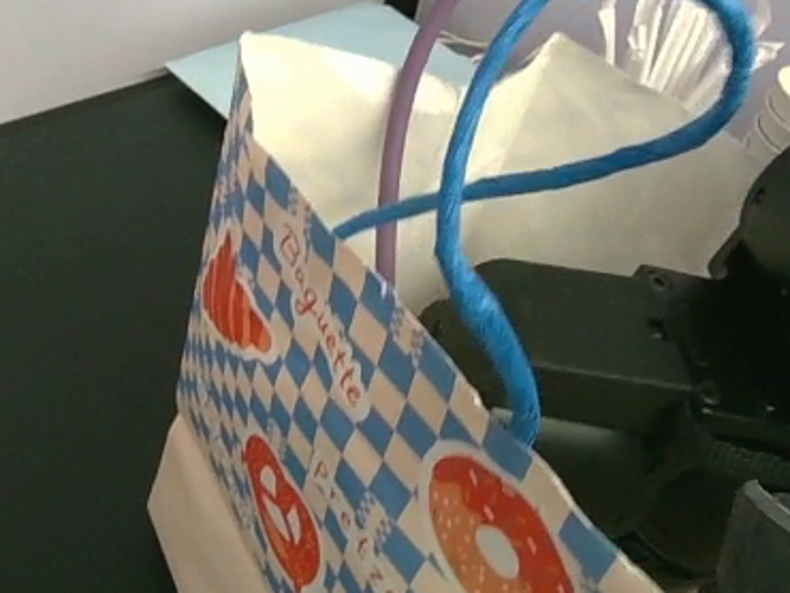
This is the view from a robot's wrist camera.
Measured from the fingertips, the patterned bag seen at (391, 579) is 13 centimeters away.
